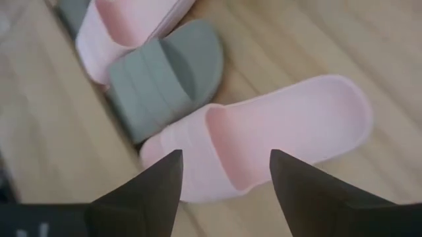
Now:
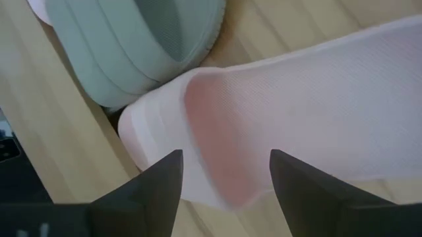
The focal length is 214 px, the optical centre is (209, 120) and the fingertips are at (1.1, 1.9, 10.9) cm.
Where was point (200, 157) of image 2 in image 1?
[221, 162]
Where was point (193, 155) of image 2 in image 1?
[218, 161]
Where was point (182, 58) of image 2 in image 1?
[195, 100]
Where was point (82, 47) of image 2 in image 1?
[132, 95]
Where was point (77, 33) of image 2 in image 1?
[130, 86]
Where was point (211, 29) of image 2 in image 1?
[217, 81]
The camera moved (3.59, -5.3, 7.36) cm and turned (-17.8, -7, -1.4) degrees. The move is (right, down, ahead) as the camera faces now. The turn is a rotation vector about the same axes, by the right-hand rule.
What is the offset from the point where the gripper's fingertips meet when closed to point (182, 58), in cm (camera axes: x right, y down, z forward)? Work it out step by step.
Match in image 1: (195, 100)
Lens distortion: small
Without the rotation = (195, 100) rotated by (17.8, 7, 1.4) degrees = (223, 28)
Parallax in x = 223 - 182 = 41 px
Pixels from centre = 223 - 209 = 14 px
Depth = (focal length * move right - pixels from centre * move ahead) / parallax = (214 * 3.59 - 14 * 7.36) / 41 = (768.26 - 103.04) / 41 = 665.22 / 41 = 16.2 cm
Right of the camera = (x - centre x) * depth / focal length = (182 - 209) * 16.2 / 214 = -2.0 cm
Down from the camera = (y - centre y) * depth / focal length = (58 - 120) * 16.2 / 214 = -4.7 cm
From the fingertips = (right, down, depth) - fingertips = (-2.0, -4.7, 16.2) - (1.1, 1.9, 10.9) = (-3.1, -6.6, 5.3) cm
Between the fingers? no
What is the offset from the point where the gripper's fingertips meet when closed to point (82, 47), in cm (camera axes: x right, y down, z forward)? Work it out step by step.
Match in image 1: (132, 95)
Lens distortion: small
Without the rotation = (132, 95) rotated by (17.8, 7, 1.4) degrees = (157, 23)
Parallax in x = 157 - 82 = 75 px
Pixels from centre = 157 - 209 = -52 px
Depth = (focal length * move right - pixels from centre * move ahead) / parallax = (214 * 3.59 - (-52) * 7.36) / 75 = (768.26 - (-382.72)) / 75 = 1150.98 / 75 = 15.3 cm
Right of the camera = (x - centre x) * depth / focal length = (82 - 209) * 15.3 / 214 = -9.1 cm
Down from the camera = (y - centre y) * depth / focal length = (47 - 120) * 15.3 / 214 = -5.2 cm
From the fingertips = (right, down, depth) - fingertips = (-9.1, -5.2, 15.3) - (1.1, 1.9, 10.9) = (-10.2, -7.1, 4.4) cm
Between the fingers? no
